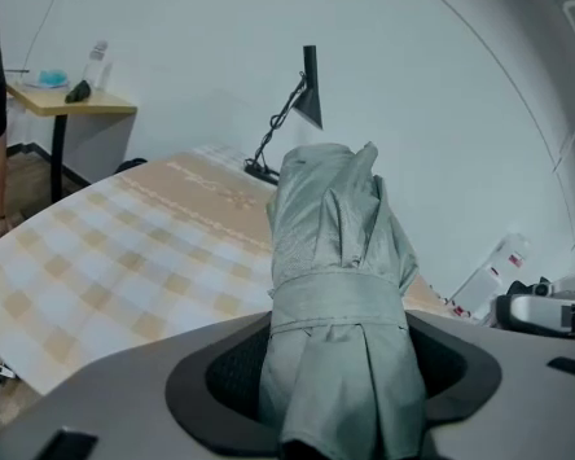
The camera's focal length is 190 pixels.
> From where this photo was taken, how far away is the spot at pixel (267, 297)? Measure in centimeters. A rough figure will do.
32 centimeters
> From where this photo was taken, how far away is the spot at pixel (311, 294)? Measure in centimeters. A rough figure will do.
9 centimeters
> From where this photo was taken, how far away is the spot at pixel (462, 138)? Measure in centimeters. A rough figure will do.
81 centimeters
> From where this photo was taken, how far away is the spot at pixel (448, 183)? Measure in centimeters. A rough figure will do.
96 centimeters
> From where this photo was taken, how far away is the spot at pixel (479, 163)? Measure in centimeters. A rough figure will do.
86 centimeters
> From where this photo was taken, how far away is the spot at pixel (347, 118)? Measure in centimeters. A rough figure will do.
88 centimeters
